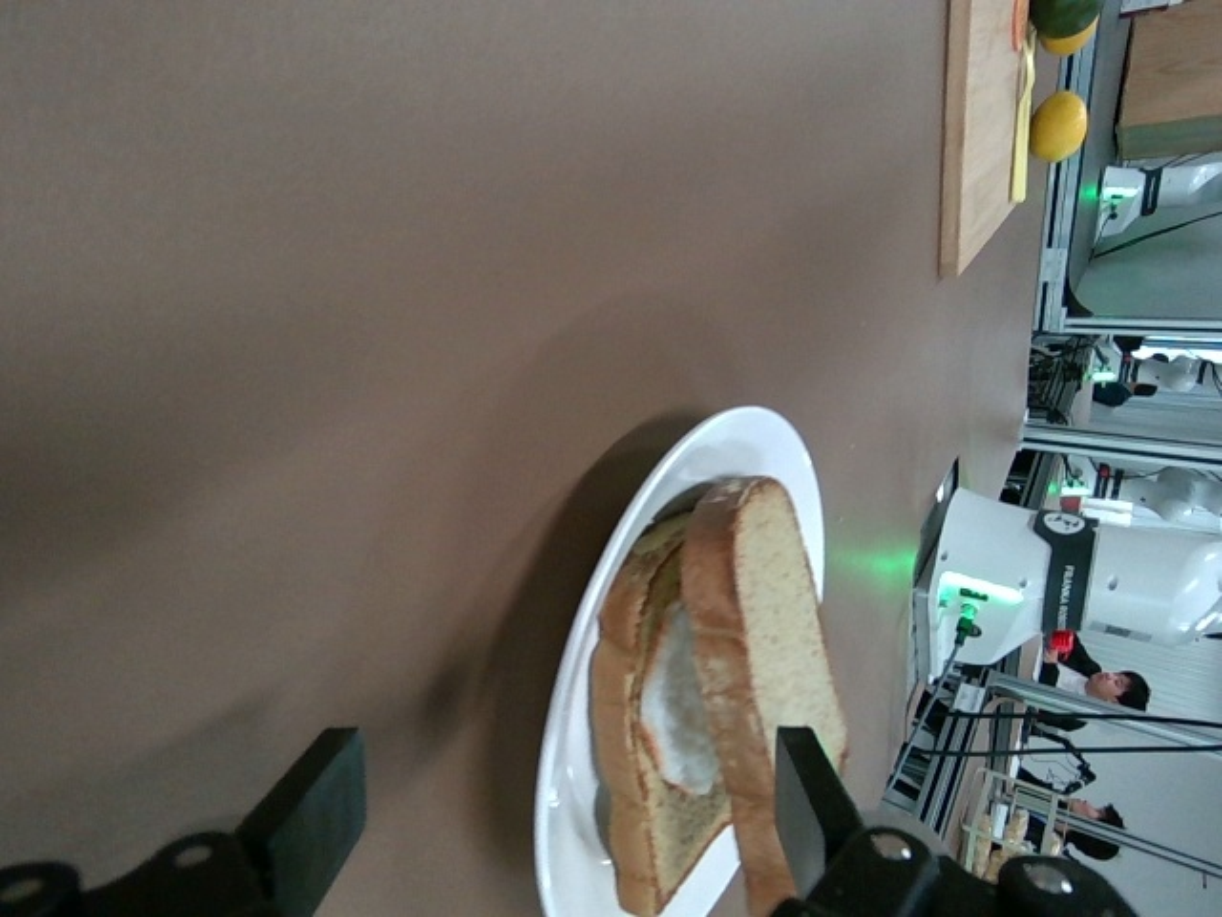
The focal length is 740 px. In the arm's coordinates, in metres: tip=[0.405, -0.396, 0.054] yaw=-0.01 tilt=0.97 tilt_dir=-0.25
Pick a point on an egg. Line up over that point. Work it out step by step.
Egg: pixel (678, 698)
Spot straight below the gripper: (393, 665)
Gap right in the image ≈ 0.090 m
Gap up in the image ≈ -0.047 m
Image right, in the arm's axes = (cos(yaw), sin(yaw)) = (cos(-0.01), sin(-0.01)) = (1.000, -0.010)
Image up, in the arm's axes = (-sin(yaw), cos(yaw)) = (0.010, 1.000)
Move = gap right × image right + gap up × image up = 0.090 × (1.000, -0.010) + (-0.047) × (0.010, 1.000) = (0.090, -0.048) m
Target = tip + move = (0.405, -0.396) + (0.090, -0.048) = (0.495, -0.444) m
Length of the move = √(0.090² + (-0.048)²) = 0.102 m
Already lined up (within 0.02 m)? 0.102 ≥ 0.02, so no
